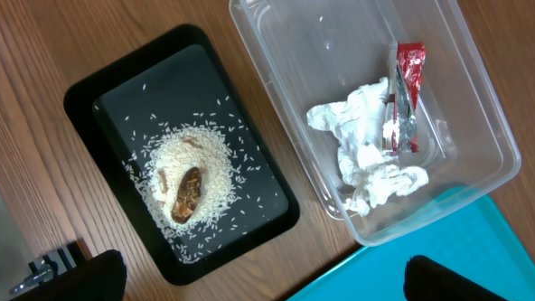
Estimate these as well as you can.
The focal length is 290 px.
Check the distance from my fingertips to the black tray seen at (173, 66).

33.5 centimeters

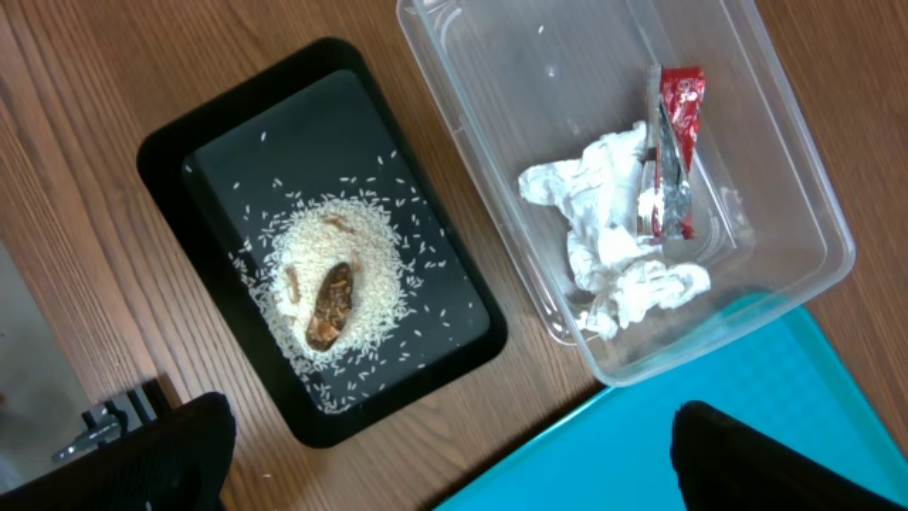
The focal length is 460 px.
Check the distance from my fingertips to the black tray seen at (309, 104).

33.5 centimeters

